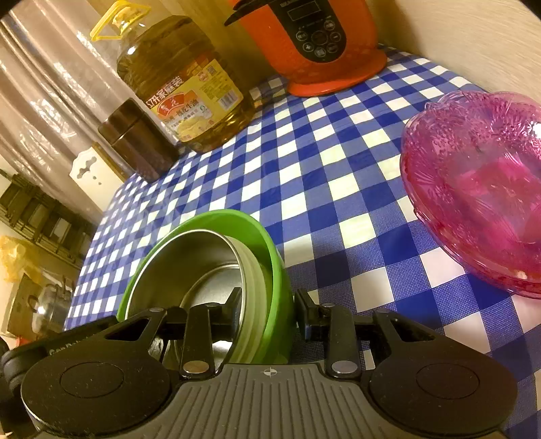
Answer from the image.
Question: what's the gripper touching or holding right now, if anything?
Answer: looks like a stack of nested bowls

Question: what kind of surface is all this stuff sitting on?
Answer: it's on a table covered with a blue and white checked cloth.

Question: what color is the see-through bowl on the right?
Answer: pink

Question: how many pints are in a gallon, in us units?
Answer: 8 pints

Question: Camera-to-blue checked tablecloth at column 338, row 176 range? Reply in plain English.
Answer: The camera's distance to the blue checked tablecloth at column 338, row 176 comes out to 249 millimeters.

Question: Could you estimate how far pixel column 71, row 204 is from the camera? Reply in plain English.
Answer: The camera's distance to pixel column 71, row 204 comes out to 1745 millimeters.

